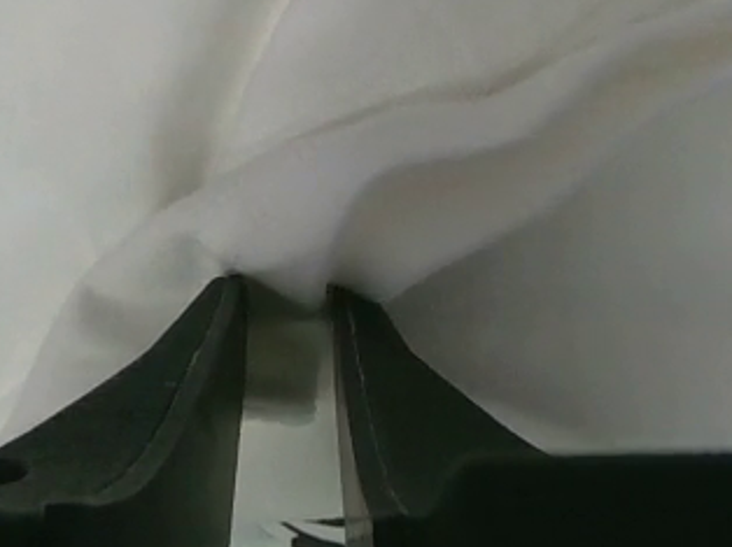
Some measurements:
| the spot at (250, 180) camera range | 155 millimeters. |
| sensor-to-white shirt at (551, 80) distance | 132 millimeters. |
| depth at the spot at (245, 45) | 147 millimeters. |
